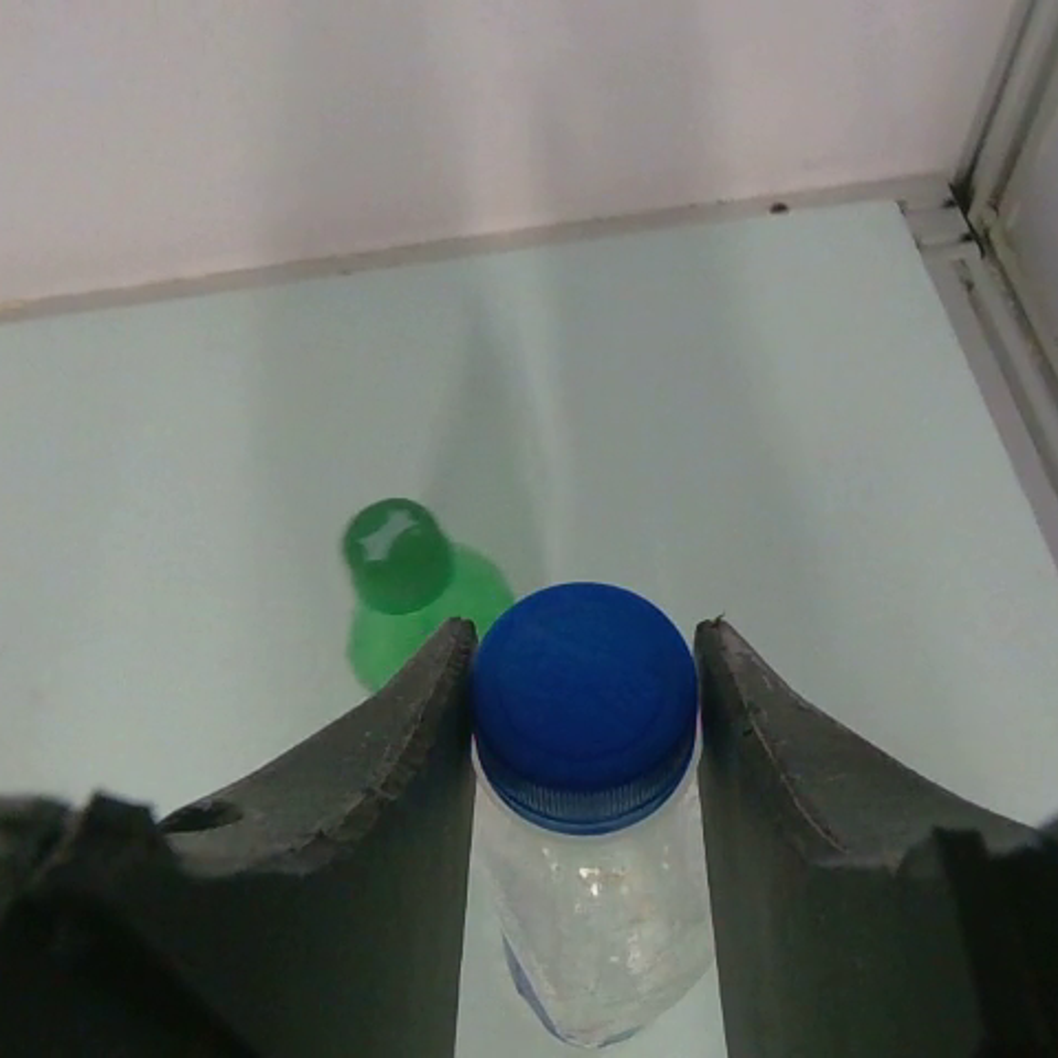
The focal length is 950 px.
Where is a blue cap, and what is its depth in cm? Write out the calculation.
Position in the image: (580, 682)
Edges: (576, 585), (593, 831)
Size in the image = √((593 - 576)² + (831 - 585)²) = 247 px
Physical size ≈ 3.2 cm
Distance = focal length × physical size / size in the image = 950 × 3.2 / 247 = 12.3 cm
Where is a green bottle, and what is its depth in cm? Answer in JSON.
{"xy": [424, 583], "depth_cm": 28.0}
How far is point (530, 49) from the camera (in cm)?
47.2
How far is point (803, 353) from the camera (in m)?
0.51
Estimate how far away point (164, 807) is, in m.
0.40
